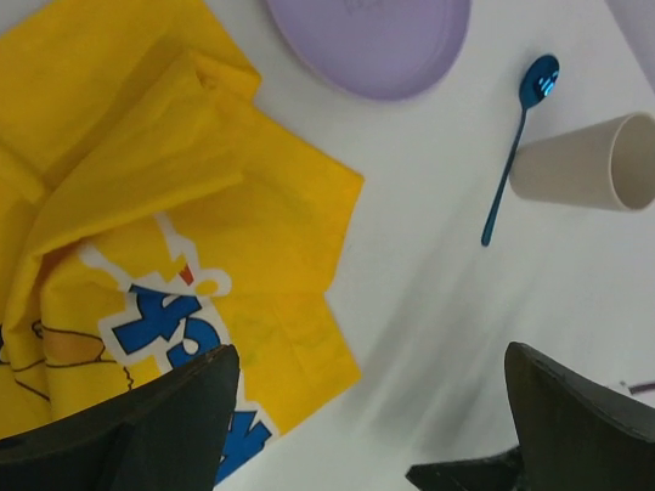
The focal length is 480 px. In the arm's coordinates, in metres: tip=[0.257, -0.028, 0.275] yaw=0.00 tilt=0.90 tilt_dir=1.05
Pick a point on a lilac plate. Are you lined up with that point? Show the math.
Lilac plate: pixel (380, 49)
Spot straight below the gripper: (207, 286)
Error right in the image ≈ 0.163 m
Error up in the image ≈ 0.200 m
Image right, in the arm's axes = (cos(yaw), sin(yaw)) = (cos(0.00), sin(0.00)) = (1.000, 0.000)
Image up, in the arm's axes = (-sin(yaw), cos(yaw)) = (0.000, 1.000)
Move = error right × image right + error up × image up = 0.163 × (1.000, 0.000) + 0.200 × (0.000, 1.000) = (0.163, 0.200) m
New position = tip + move = (0.257, -0.028) + (0.163, 0.200) = (0.420, 0.172) m
Length of the move = √(0.163² + 0.200²) = 0.258 m
Lined up (within 0.02 m)? 0.258 ≥ 0.02, so no
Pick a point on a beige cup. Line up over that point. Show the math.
Beige cup: pixel (608, 164)
Spot straight below the gripper: (207, 286)
Error right in the image ≈ 0.310 m
Error up in the image ≈ 0.094 m
Image right, in the arm's axes = (cos(yaw), sin(yaw)) = (cos(0.00), sin(0.00)) = (1.000, 0.000)
Image up, in the arm's axes = (-sin(yaw), cos(yaw)) = (0.000, 1.000)
Move = error right × image right + error up × image up = 0.310 × (1.000, 0.000) + 0.094 × (0.000, 1.000) = (0.310, 0.094) m
New position = tip + move = (0.257, -0.028) + (0.310, 0.094) = (0.567, 0.066) m
Length of the move = √(0.310² + 0.094²) = 0.324 m
Lined up to begin with (within 0.02 m)? 0.324 ≥ 0.02, so no
